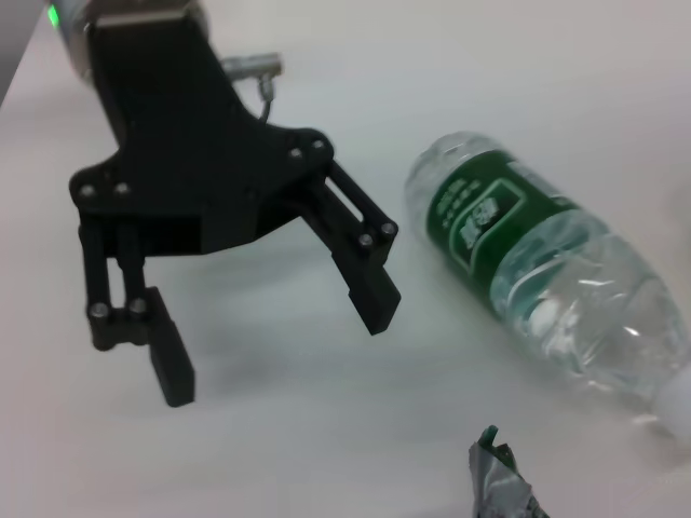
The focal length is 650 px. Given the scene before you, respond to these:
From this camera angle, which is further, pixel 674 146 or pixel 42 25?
pixel 42 25

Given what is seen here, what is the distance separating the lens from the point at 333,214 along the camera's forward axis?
0.228 metres

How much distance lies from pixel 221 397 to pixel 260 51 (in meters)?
0.340

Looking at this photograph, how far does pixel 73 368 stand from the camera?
1.014ft

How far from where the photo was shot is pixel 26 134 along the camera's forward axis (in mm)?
458

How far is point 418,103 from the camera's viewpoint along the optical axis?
1.552 ft

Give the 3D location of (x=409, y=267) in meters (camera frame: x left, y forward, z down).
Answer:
(-0.031, 0.351, 0.003)

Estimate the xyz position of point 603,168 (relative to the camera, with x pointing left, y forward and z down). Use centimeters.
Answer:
(-15.5, 40.8, -5.7)

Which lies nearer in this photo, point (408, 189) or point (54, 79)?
point (408, 189)

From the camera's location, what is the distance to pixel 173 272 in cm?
35.4

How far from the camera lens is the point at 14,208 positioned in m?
0.398

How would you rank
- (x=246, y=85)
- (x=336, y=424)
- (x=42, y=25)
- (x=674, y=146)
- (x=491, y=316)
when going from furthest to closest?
(x=42, y=25) → (x=246, y=85) → (x=674, y=146) → (x=491, y=316) → (x=336, y=424)

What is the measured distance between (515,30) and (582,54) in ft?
0.208

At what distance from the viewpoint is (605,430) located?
0.903 feet

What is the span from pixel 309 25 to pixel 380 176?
0.229 meters

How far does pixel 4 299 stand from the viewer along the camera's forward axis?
34.3cm

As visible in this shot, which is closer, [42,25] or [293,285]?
[293,285]

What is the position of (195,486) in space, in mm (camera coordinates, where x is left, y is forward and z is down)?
(63, 264, 90)

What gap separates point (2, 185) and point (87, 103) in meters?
0.102

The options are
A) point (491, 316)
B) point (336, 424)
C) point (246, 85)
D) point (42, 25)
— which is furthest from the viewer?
point (42, 25)

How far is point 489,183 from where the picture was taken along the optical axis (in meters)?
0.301

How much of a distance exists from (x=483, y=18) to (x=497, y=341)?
0.362 meters
